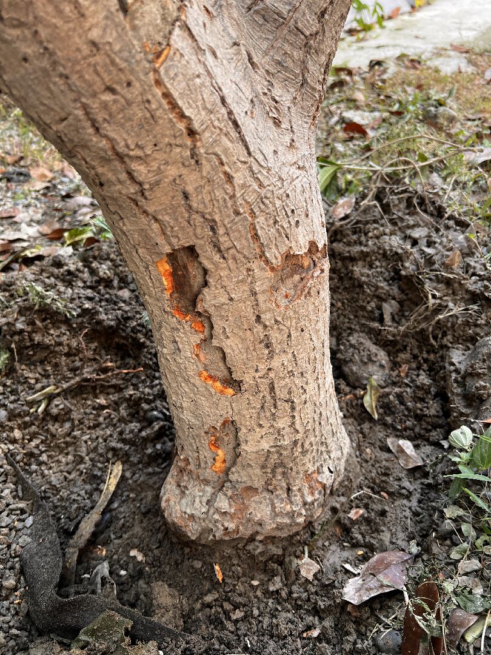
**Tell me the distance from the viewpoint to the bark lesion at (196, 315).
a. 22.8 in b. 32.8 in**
a. 22.8 in

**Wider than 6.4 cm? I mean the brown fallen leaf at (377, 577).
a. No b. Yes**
a. No

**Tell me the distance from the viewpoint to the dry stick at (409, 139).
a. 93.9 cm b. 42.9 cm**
a. 93.9 cm

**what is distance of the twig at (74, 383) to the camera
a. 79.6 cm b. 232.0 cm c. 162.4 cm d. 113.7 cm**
a. 79.6 cm

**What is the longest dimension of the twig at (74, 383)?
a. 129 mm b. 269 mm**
a. 129 mm

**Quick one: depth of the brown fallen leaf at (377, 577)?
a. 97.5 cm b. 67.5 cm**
b. 67.5 cm

